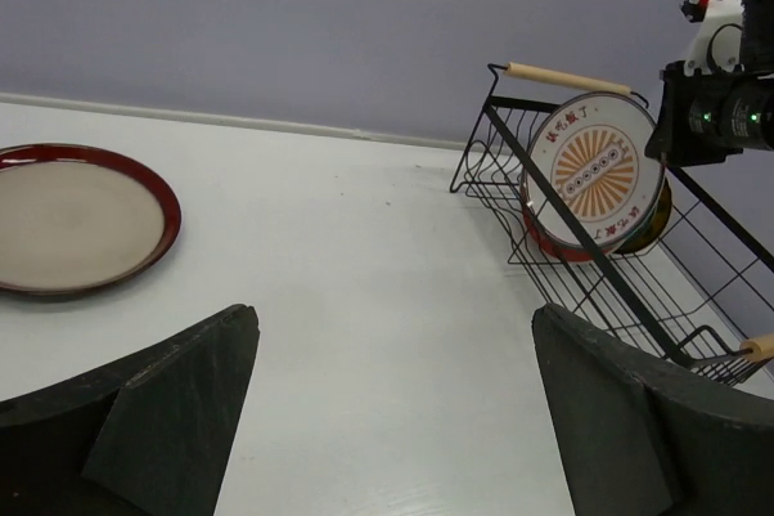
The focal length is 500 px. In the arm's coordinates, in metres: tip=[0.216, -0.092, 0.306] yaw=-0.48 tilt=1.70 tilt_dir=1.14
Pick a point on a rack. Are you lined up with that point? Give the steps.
Rack: pixel (621, 294)
Where the gripper would land if it went straight down: below the picture
Offset right in the picture ≈ 0.281 m
Offset up in the picture ≈ 0.237 m
Picture right, in the arm's axes = (cos(yaw), sin(yaw)) = (cos(-0.48), sin(-0.48)) = (0.887, -0.462)
Picture up, in the arm's axes = (-sin(yaw), cos(yaw)) = (0.462, 0.887)
Move = offset right · picture right + offset up · picture up = 0.281 · (0.887, -0.462) + 0.237 · (0.462, 0.887) = (0.359, 0.080) m
New position = tip + move = (0.216, -0.092) + (0.359, 0.080) = (0.575, -0.012) m
Distance to move = √(0.359² + 0.080²) = 0.368 m
Lined up (within 0.02 m)? 0.368 ≥ 0.02, so no
